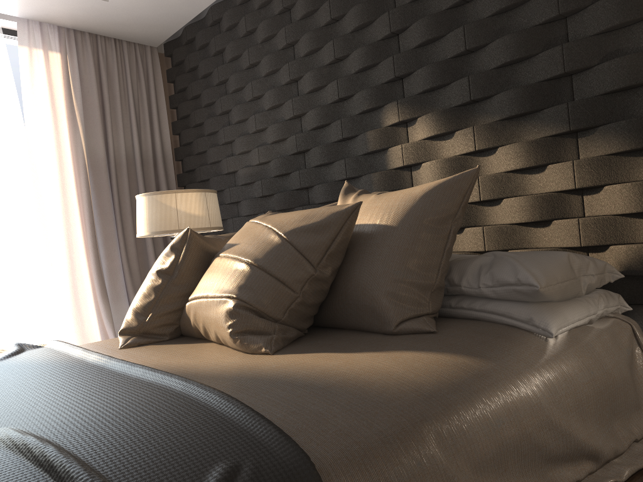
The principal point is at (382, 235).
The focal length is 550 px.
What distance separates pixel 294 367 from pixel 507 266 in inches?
27.8

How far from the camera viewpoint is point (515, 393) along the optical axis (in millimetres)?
1226

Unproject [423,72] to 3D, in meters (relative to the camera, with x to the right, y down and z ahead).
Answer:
(0.18, -0.69, 2.34)

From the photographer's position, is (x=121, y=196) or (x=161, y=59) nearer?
(x=121, y=196)

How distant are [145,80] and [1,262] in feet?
5.54

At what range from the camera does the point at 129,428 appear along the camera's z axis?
929 mm

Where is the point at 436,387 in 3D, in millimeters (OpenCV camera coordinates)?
(113, 321, 1167)

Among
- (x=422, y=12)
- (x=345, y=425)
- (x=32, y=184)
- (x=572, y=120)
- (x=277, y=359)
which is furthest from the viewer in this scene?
(x=32, y=184)

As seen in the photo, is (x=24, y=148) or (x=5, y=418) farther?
(x=24, y=148)

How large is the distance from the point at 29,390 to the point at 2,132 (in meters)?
2.84

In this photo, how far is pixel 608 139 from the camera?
5.93 ft

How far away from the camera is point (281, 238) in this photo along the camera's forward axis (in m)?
1.62

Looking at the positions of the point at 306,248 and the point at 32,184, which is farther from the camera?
the point at 32,184

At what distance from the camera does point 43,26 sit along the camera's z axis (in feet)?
12.0

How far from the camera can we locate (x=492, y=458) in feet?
3.64

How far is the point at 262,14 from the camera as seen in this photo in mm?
3247

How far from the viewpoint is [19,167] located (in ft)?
11.5

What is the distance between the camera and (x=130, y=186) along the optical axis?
4090 mm

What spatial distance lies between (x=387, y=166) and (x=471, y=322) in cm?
112

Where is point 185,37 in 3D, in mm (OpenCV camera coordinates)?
(-1396, -1409, 3925)

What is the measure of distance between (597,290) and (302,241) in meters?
0.94

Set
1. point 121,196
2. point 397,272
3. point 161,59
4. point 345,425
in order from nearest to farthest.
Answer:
point 345,425 → point 397,272 → point 121,196 → point 161,59

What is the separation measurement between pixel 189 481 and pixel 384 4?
226 centimetres
